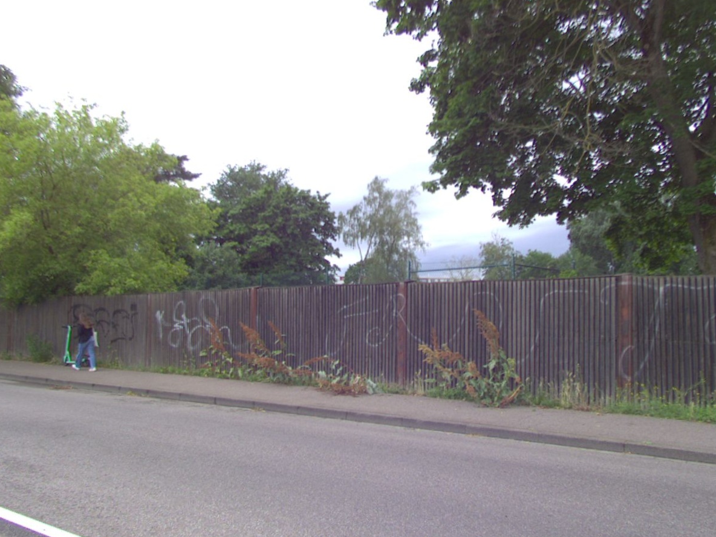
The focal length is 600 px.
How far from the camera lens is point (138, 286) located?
17.1 meters

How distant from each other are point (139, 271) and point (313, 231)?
49.5 metres

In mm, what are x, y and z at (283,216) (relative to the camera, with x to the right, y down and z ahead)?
(-8567, -5781, 69989)

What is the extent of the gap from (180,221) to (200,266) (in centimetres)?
3794

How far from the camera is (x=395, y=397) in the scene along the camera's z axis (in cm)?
1073

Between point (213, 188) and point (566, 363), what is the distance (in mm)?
65639

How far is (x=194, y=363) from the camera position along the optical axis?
49.0 feet

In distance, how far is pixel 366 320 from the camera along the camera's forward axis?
12020 mm

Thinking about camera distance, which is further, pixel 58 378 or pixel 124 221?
pixel 124 221

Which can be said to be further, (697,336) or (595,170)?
(595,170)

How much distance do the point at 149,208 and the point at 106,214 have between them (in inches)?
81.1

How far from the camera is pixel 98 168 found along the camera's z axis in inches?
703

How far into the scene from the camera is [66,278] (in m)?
18.6

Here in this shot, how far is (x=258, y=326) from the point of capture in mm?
13760

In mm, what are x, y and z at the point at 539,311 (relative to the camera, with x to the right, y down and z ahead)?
(2997, 708, 10049)

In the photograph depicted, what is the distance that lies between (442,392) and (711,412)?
13.4ft

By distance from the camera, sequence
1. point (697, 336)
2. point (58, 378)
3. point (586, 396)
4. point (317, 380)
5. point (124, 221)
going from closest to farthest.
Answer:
point (697, 336) < point (586, 396) < point (317, 380) < point (58, 378) < point (124, 221)

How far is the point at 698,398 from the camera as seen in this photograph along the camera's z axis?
8.68 m

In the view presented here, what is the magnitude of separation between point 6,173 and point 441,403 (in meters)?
14.3

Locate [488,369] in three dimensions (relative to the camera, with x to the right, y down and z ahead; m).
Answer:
(2.27, 1.72, 10.49)

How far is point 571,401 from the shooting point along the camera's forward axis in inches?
374

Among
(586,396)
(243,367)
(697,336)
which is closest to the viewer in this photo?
(697,336)

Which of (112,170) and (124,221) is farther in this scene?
(112,170)
